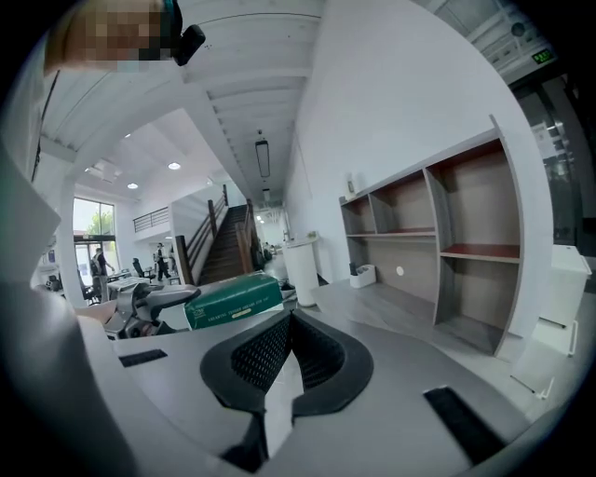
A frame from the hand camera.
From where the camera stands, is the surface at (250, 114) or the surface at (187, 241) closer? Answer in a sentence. In this photo, of the surface at (250, 114) and the surface at (187, 241), the one closer to the camera is the surface at (250, 114).
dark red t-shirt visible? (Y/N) N
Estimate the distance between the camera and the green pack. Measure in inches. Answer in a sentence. The green pack sits 7.9 inches from the camera.
